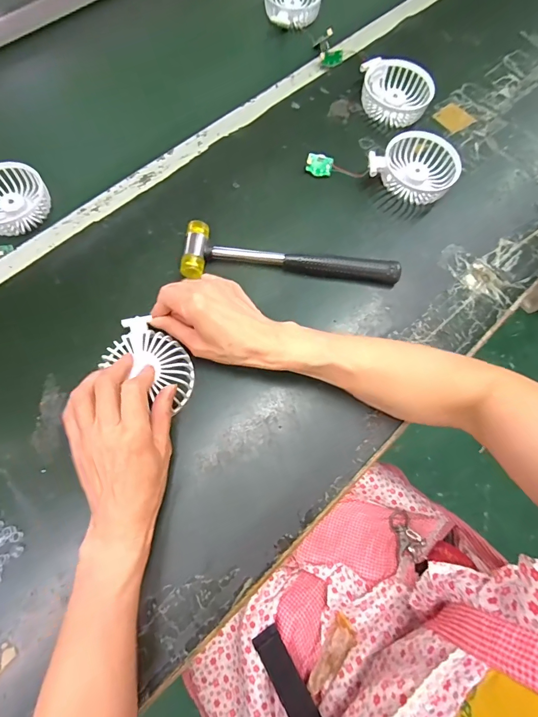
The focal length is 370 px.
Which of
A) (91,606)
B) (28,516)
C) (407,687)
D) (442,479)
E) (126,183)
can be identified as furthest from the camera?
(442,479)

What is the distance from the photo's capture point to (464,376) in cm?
32.5

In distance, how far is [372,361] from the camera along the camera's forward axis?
0.337 m

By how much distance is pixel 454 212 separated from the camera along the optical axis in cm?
46.4

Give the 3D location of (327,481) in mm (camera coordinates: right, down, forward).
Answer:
(56, 117, 356)

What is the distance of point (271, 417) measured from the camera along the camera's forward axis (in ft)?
1.219

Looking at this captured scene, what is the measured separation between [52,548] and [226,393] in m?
0.203

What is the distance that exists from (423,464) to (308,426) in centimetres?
78.9

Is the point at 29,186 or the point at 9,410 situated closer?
the point at 9,410

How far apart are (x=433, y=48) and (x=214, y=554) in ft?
2.418

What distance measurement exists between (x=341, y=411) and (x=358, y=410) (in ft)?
0.057

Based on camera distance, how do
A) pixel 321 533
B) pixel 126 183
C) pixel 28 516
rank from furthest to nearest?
1. pixel 126 183
2. pixel 321 533
3. pixel 28 516

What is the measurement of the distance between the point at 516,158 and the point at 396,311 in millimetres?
294

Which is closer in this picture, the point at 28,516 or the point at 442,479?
the point at 28,516

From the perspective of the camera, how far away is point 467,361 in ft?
1.101

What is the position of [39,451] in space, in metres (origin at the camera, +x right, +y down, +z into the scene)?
(-0.216, 0.087, 0.350)

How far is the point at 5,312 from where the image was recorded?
0.379m

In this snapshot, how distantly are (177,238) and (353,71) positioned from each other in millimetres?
355

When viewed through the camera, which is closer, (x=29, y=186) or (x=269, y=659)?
(x=269, y=659)

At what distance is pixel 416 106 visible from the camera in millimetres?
501

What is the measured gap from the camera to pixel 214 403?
1.233 feet

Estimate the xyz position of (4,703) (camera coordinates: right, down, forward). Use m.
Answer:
(-0.204, 0.266, 0.287)

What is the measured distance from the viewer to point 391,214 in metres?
0.459
